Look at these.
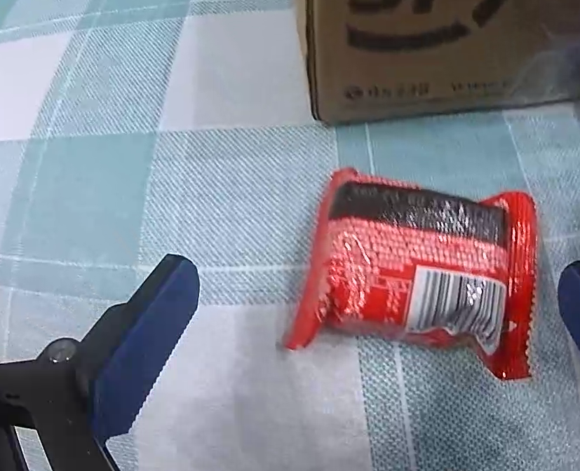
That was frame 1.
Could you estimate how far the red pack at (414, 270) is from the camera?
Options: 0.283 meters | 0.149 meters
0.149 meters
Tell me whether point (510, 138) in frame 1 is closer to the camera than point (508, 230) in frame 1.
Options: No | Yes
No
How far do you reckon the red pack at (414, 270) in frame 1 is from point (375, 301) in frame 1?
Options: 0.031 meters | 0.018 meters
0.018 meters
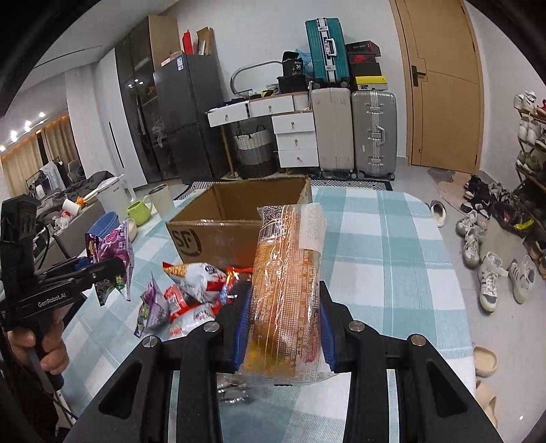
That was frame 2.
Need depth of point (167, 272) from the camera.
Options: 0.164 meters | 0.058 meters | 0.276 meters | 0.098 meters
0.276 meters
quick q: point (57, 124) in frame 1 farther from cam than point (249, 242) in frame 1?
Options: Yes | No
Yes
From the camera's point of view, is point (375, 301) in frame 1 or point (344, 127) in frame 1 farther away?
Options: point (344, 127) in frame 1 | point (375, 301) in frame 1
point (344, 127) in frame 1
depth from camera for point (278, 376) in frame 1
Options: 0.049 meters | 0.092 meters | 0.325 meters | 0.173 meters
0.173 meters
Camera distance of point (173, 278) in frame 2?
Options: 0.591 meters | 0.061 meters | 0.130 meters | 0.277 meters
0.277 meters
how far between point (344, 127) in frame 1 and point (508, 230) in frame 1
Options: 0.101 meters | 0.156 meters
0.101 meters
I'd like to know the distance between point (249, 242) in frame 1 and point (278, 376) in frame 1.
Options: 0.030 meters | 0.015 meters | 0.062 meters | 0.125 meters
0.062 meters
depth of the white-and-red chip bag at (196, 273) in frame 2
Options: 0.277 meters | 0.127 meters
0.277 meters
